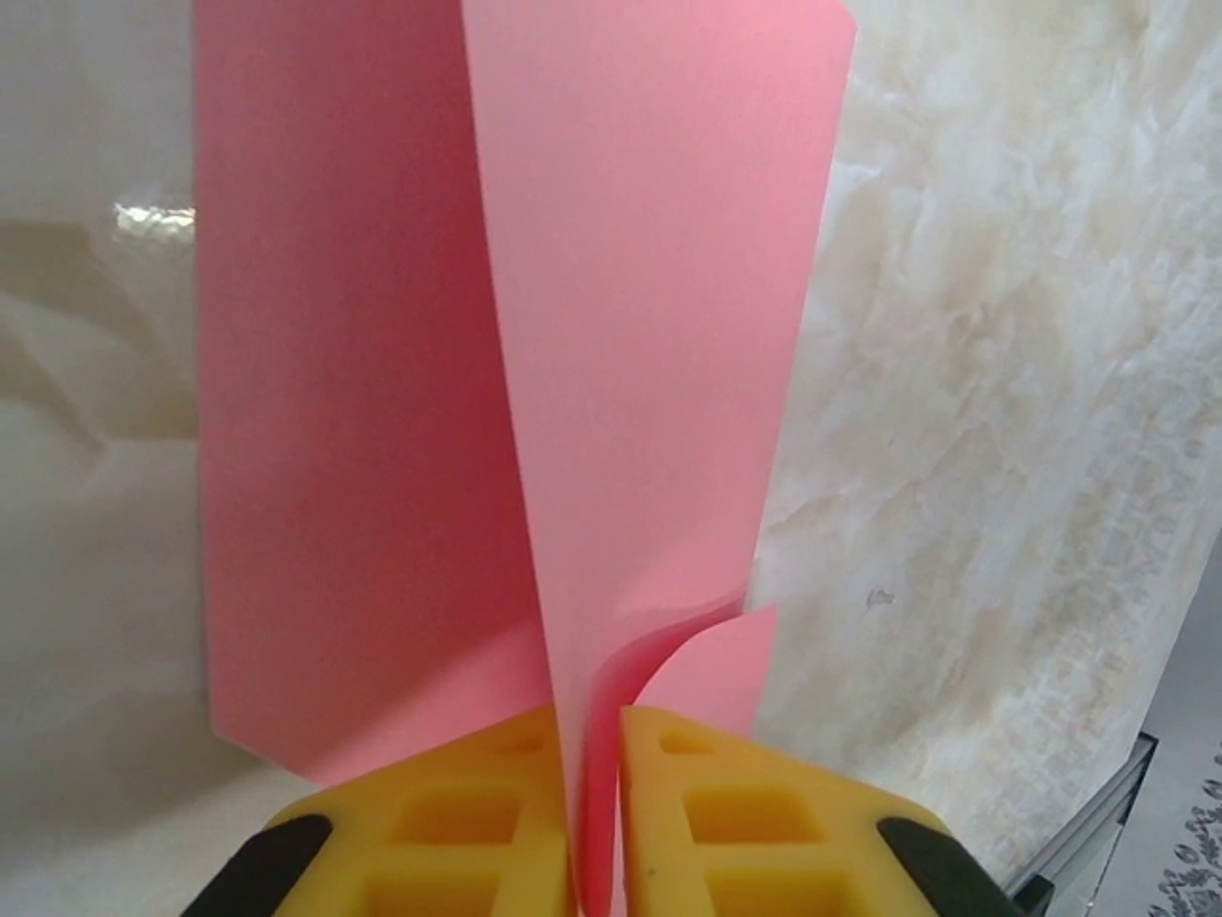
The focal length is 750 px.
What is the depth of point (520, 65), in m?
0.084
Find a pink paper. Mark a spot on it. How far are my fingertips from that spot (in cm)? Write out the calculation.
Where the fingertips would meet: pixel (605, 739), depth ~ 9.4 cm
Pink paper: pixel (375, 631), depth ~ 9.5 cm
Forward = object depth - fingertip depth = 9.5 - 9.4 = 0.1 cm
Right of the fingertips ~ -2.9 cm
Down from the fingertips ~ -1.3 cm
Distance = sqrt(forward**2 + right**2 + down**2) = sqrt(0.1**2 + (-2.9)**2 + (-1.3)**2) = 3.2 cm
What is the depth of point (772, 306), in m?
0.127
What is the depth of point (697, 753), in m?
0.076
